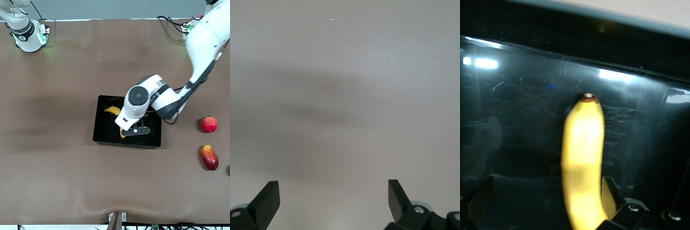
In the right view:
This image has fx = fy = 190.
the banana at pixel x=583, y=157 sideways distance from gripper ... Right: 0.032 meters.
